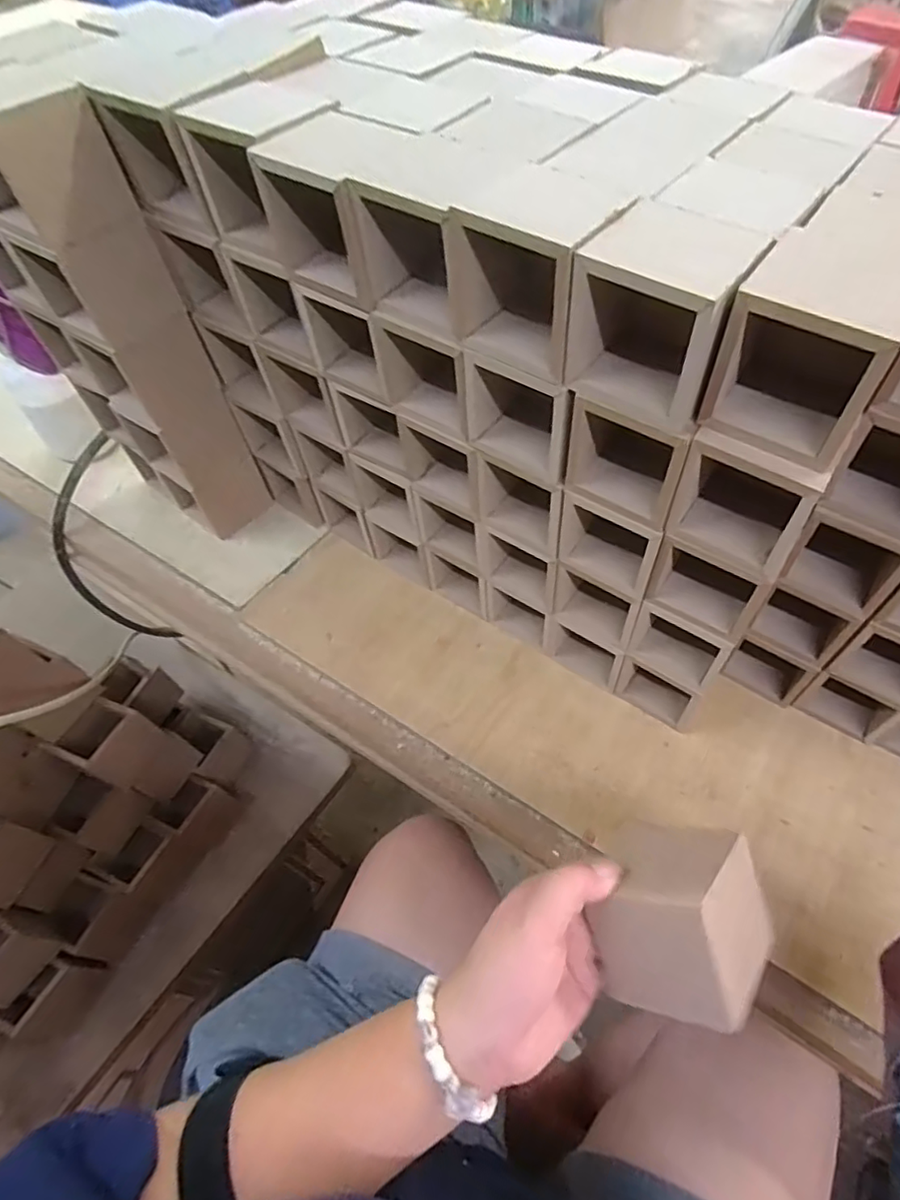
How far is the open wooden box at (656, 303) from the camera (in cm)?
26.3
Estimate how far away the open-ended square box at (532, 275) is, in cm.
28.0
